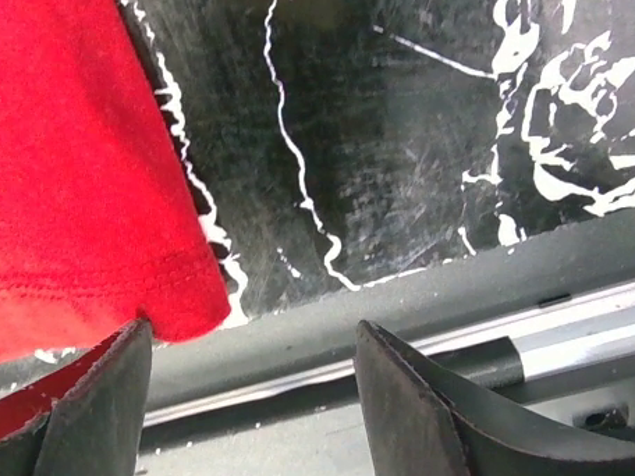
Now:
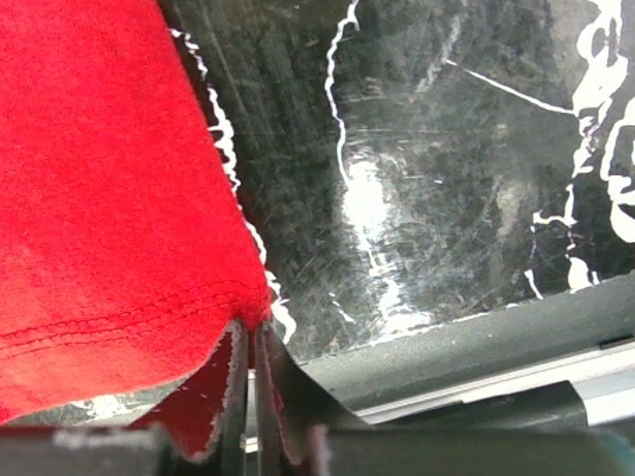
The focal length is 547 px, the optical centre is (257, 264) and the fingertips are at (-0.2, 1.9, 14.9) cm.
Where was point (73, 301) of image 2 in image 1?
[25, 254]
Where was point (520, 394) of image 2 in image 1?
[464, 349]
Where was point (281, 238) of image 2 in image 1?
[230, 196]
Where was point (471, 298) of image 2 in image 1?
[409, 254]
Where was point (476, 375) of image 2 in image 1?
[426, 332]
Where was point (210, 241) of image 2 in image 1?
[150, 206]
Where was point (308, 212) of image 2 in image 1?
[253, 171]
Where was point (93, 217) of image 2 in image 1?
[45, 177]
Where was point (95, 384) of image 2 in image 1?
[48, 337]
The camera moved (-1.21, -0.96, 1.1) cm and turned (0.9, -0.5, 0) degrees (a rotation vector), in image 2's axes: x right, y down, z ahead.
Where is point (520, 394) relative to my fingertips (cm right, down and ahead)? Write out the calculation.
Same point in image 1: (464, 349)
Lens distortion: small
Corrected for the turn = (464, 349) rotated by (-0.9, 0.5, 0) degrees = (470, 358)
Shift in x = 470 - 520 = -50 px
Pixels from centre = 470 - 257 = 213 px
Depth = (focal length · move right - pixels from centre · move ahead) / shift = (547 · (-1.21) - 213 · 1.1) / (-50) = (-661.87 - 234.3) / (-50) = -896.17 / (-50) = 17.9 cm
Right of the camera = (x - centre x) · depth / focal length = (520 - 257) · 17.9 / 547 = 8.6 cm
Down from the camera = (y - centre y) · depth / focal length = (394 - 264) · 17.9 / 547 = 4.3 cm
Offset = (right, down, depth) - fingertips = (8.6, 4.3, 17.9) - (-0.2, 1.9, 14.9) = (8.8, 2.4, 3.0) cm
Would the fingertips close on that exact spot? no
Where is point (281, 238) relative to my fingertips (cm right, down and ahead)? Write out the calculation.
Same point in image 1: (230, 196)
Lens distortion: small
Corrected for the turn = (230, 196) rotated by (-0.9, 0.5, 0) degrees = (235, 205)
Shift in x = 235 - 281 = -46 px
Pixels from centre = 235 - 257 = -22 px
Depth = (focal length · move right - pixels from centre · move ahead) / shift = (547 · (-1.21) - (-22) · 1.1) / (-46) = (-661.87 - (-24.2)) / (-46) = -637.67 / (-46) = 13.9 cm
Right of the camera = (x - centre x) · depth / focal length = (281 - 257) · 13.9 / 547 = 0.6 cm
Down from the camera = (y - centre y) · depth / focal length = (238 - 264) · 13.9 / 547 = -0.7 cm
Offset = (right, down, depth) - fingertips = (0.6, -0.7, 13.9) - (-0.2, 1.9, 14.9) = (0.8, -2.6, -1.0) cm
Would the fingertips close on that exact spot? no
